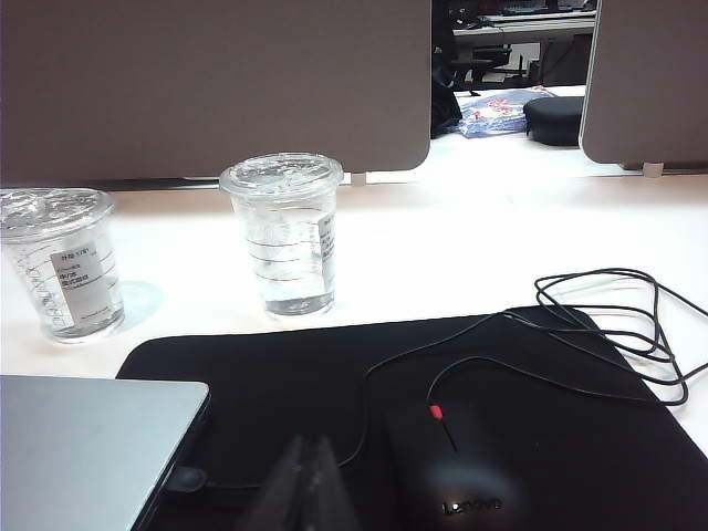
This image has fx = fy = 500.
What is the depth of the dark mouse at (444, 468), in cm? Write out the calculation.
Actual span ≈ 5.5 cm
Edges: (396, 476), (503, 460)
Span in the image = sqrt((503 - 396)^2 + (476 - 460)^2) = 108 px
Distance from the camera = focal length * actual span / span in the image = 500 * 5.5 / 108 = 25.5 cm
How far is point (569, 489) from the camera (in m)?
0.26
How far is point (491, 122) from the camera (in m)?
0.93
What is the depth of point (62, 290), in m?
0.38
